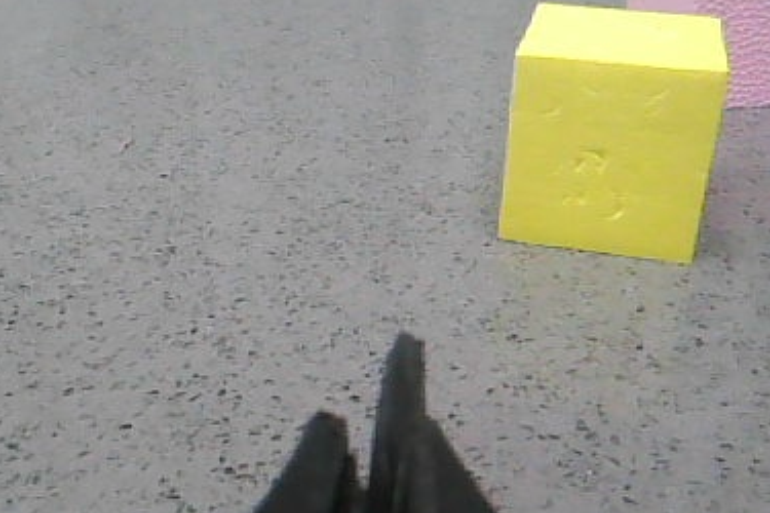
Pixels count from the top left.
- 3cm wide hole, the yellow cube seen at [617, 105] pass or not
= no
